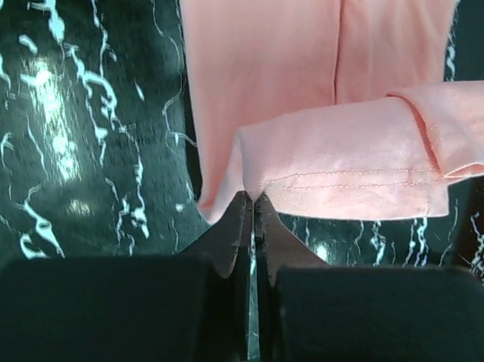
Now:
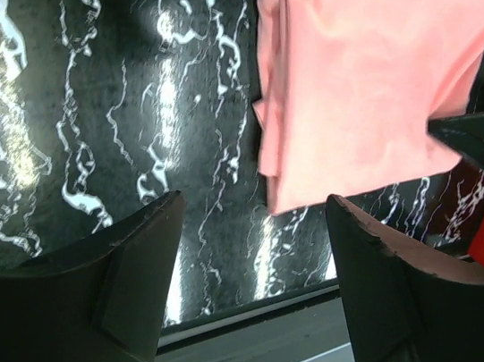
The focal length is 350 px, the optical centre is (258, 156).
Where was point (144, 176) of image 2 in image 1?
[27, 237]
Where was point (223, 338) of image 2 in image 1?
out of view
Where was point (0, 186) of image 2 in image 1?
out of view
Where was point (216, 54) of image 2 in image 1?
[82, 94]
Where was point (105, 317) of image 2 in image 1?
on the gripper
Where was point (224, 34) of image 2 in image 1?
[86, 70]
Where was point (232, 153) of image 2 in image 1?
[133, 203]
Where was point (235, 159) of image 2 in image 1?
[140, 210]
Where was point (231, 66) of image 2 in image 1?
[105, 106]
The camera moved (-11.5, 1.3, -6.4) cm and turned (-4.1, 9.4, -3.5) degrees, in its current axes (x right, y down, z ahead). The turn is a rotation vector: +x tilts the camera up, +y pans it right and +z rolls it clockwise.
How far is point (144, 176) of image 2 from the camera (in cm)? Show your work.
In image 1: (27, 237)
Lens distortion: small
Corrected for the turn = (27, 237) rotated by (4.1, -9.4, 3.5) degrees = (-67, 202)
Parallax in x = -67 - 144 = -211 px
Pixels from centre = -67 - 258 = -325 px
Depth = (focal length * move right - pixels from centre * move ahead) / parallax = (350 * (-11.5) - (-325) * (-6.4)) / (-211) = (-4025 - 2080) / (-211) = -6105 / (-211) = 28.9 cm
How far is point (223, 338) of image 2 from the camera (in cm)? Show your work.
In image 1: out of view, so can't triangulate
Estimated depth: about 42.6 cm
